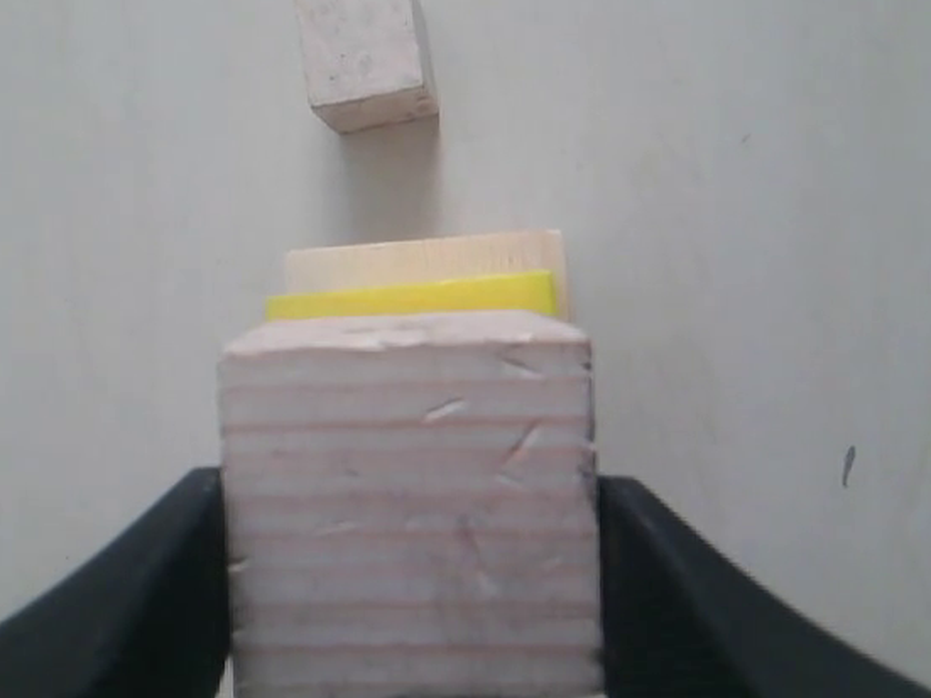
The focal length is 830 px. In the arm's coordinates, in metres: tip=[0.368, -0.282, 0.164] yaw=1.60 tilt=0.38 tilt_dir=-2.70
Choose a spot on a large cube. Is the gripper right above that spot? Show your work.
Large cube: pixel (408, 455)
Going straight down, the gripper lands at: (425, 533)
Offset right in the picture ~ -0.002 m
Offset up in the picture ~ 0.012 m
Picture right, in the arm's axes = (cos(yaw), sin(yaw)) = (cos(1.60), sin(1.60)) = (-0.029, 1.000)
Picture up, in the arm's axes = (-sin(yaw), cos(yaw)) = (-1.000, -0.029)
Move = offset right * picture right + offset up * picture up = -0.002 * (-0.029, 1.000) + 0.012 * (-1.000, -0.029) = (-0.012, -0.002) m
New position = tip + move = (0.368, -0.282) + (-0.012, -0.002) = (0.356, -0.284) m
Distance to move = sqrt((-0.012)**2 + (-0.002)**2) = 0.012 m
Lined up (within 0.02 m)? 0.012 < 0.02, so yes
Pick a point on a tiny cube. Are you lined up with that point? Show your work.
Tiny cube: pixel (362, 32)
Going straight down, the gripper lands at: (425, 533)
Offset right in the picture ~ -0.043 m
Offset up in the picture ~ 0.121 m
Picture right, in the arm's axes = (cos(yaw), sin(yaw)) = (cos(1.60), sin(1.60)) = (-0.029, 1.000)
Picture up, in the arm's axes = (-sin(yaw), cos(yaw)) = (-1.000, -0.029)
Move = offset right * picture right + offset up * picture up = -0.043 * (-0.029, 1.000) + 0.121 * (-1.000, -0.029) = (-0.120, -0.047) m
New position = tip + move = (0.368, -0.282) + (-0.120, -0.047) = (0.248, -0.329) m
Distance to move = sqrt((-0.120)**2 + (-0.047)**2) = 0.129 m
Lined up (within 0.02 m)? 0.129 >= 0.02, so no
